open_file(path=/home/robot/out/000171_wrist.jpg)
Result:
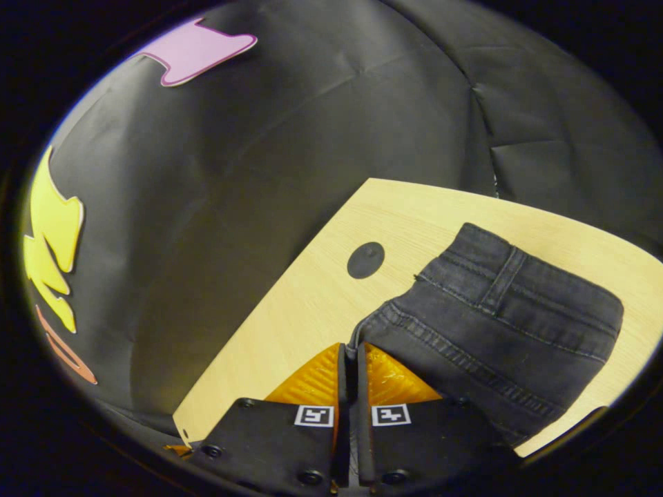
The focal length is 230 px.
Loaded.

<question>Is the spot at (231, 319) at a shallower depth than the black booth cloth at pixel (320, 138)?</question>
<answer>no</answer>
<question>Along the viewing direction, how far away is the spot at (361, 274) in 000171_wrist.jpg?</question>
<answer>about 27.2 centimetres</answer>
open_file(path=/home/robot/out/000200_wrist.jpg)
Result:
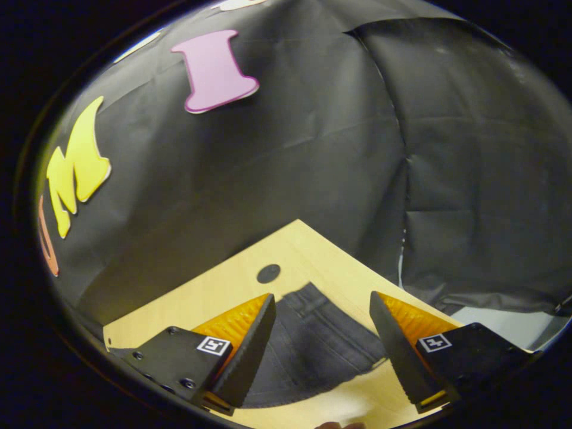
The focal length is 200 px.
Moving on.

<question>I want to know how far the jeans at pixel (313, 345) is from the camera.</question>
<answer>about 18.0 centimetres</answer>
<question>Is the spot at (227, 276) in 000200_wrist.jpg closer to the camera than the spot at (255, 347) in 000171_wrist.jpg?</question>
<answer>no</answer>
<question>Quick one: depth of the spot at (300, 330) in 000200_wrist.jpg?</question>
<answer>about 20.8 centimetres</answer>
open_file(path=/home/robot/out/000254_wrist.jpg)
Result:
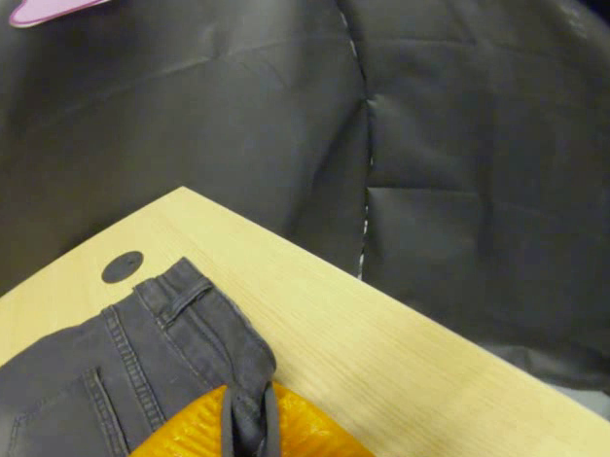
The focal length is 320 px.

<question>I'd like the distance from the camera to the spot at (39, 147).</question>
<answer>about 28.3 centimetres</answer>
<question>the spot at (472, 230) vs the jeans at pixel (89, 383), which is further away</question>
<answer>the spot at (472, 230)</answer>
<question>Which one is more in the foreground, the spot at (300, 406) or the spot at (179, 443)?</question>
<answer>the spot at (179, 443)</answer>
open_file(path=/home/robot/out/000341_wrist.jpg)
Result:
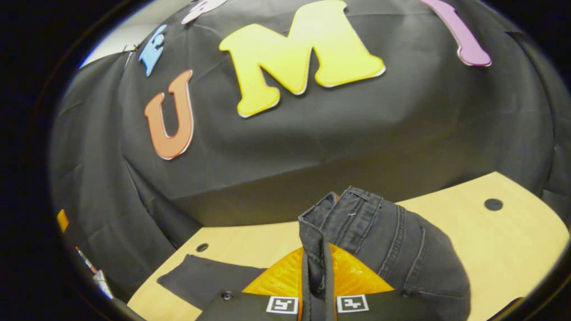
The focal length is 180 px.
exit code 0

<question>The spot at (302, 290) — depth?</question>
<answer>about 6.8 centimetres</answer>
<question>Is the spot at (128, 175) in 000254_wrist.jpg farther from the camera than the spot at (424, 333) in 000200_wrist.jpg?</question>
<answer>yes</answer>
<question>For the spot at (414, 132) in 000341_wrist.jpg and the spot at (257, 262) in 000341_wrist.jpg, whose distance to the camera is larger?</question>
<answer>the spot at (257, 262) in 000341_wrist.jpg</answer>
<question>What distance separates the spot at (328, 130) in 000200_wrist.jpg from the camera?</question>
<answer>about 44.4 centimetres</answer>
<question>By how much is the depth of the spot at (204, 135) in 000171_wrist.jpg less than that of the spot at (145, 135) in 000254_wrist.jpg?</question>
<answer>17.2 centimetres</answer>
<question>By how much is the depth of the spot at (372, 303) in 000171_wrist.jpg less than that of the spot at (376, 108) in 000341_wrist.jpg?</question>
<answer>9.0 centimetres</answer>
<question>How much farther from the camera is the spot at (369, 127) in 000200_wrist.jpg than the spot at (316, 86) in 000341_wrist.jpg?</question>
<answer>8.8 centimetres</answer>
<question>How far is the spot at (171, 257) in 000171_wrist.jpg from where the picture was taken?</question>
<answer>about 26.1 centimetres</answer>
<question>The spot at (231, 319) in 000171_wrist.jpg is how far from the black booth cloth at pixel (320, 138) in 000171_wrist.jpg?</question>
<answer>about 40.2 centimetres</answer>
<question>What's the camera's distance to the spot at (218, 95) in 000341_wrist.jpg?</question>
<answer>about 43.9 centimetres</answer>
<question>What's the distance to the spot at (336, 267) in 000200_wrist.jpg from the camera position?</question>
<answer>about 29.7 centimetres</answer>
